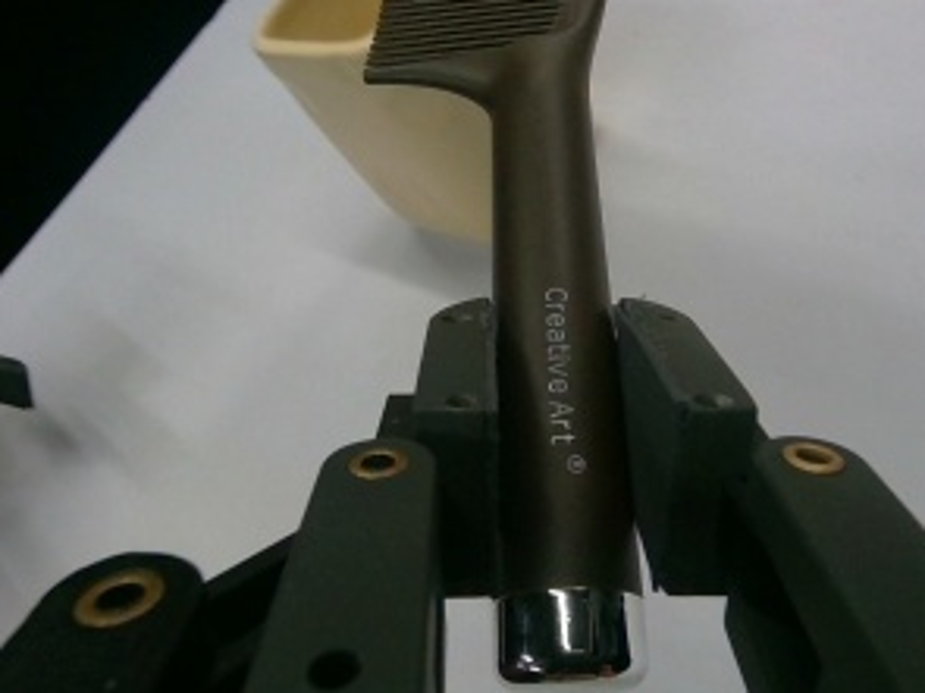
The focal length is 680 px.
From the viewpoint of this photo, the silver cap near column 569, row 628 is 8 centimeters away.
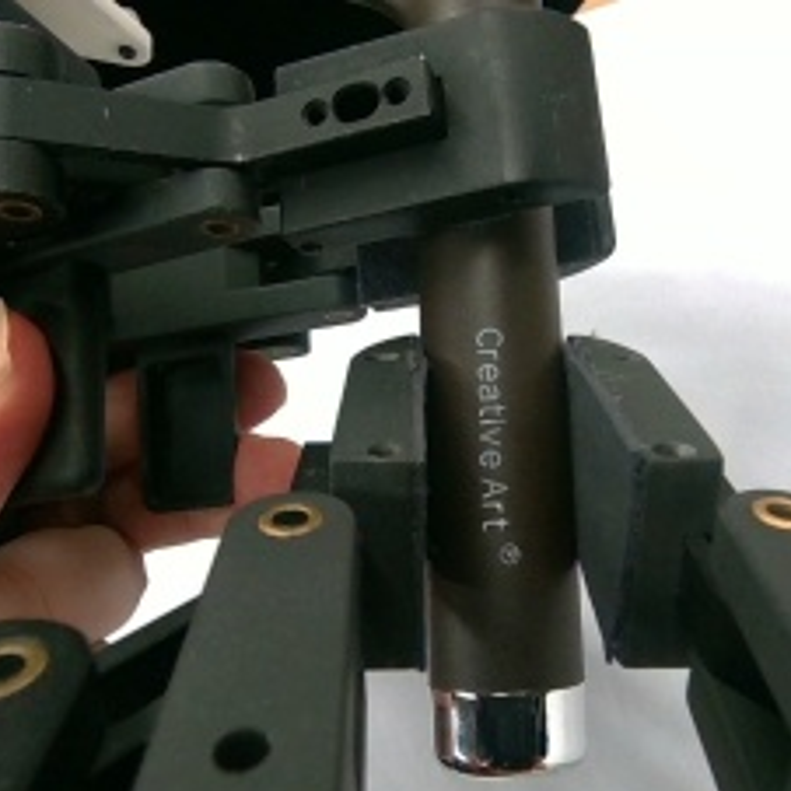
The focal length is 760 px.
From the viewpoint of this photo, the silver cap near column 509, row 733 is 9 centimeters away.
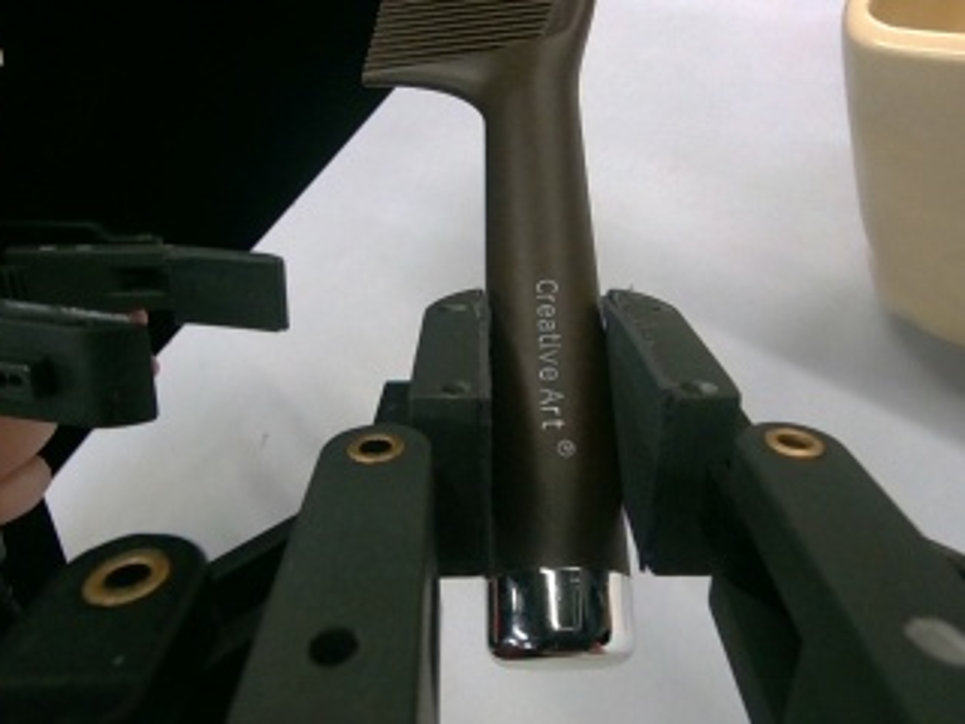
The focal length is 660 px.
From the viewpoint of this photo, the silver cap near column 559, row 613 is 8 centimeters away.
